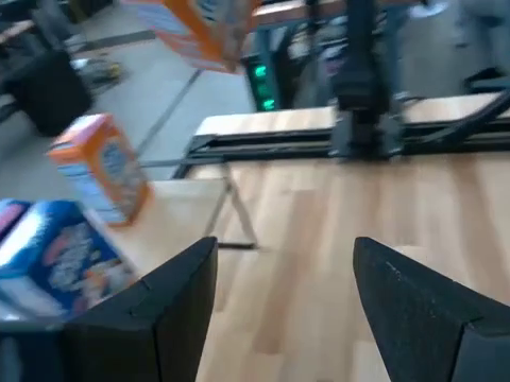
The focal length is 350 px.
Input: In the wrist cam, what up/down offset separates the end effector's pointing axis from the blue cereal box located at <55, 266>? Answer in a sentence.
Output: That's 8.3 cm down, gripper frame.
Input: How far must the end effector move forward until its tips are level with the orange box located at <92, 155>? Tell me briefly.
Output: Still 26.1 cm.
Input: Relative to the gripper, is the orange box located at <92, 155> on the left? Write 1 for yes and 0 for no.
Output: 1
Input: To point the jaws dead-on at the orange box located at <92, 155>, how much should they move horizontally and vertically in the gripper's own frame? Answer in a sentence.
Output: It's 18.9 cm left and 3.1 cm down.
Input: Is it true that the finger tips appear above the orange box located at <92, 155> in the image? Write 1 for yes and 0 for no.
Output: 0.
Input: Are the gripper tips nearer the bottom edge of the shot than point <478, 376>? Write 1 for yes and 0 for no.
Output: 0.
